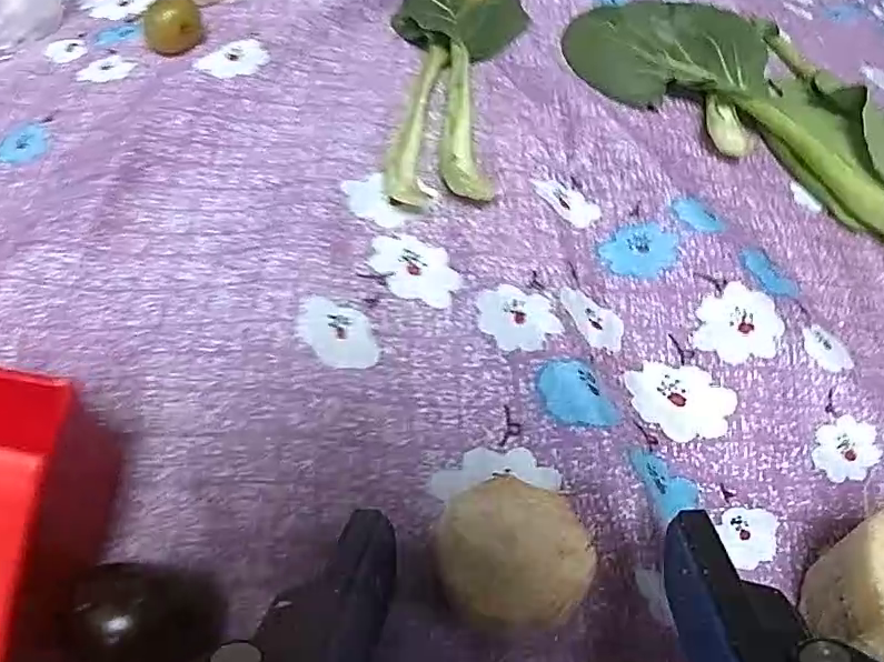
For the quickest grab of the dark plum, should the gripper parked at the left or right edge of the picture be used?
left

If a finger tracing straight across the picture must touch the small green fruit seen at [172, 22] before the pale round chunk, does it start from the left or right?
left

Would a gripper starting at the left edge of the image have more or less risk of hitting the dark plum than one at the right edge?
more

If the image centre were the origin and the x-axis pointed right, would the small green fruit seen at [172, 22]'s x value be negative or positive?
negative

